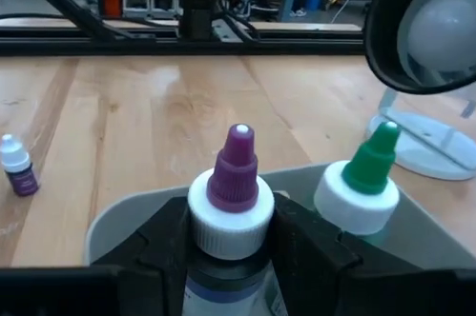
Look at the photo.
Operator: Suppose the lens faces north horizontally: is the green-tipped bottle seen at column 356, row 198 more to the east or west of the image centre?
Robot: East.
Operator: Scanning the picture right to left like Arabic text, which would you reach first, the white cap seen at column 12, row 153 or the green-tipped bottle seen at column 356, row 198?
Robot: The green-tipped bottle.
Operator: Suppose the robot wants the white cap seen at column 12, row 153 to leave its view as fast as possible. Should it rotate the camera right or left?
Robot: Right.
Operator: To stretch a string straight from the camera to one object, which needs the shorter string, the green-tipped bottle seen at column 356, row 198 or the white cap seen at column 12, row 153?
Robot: The green-tipped bottle.
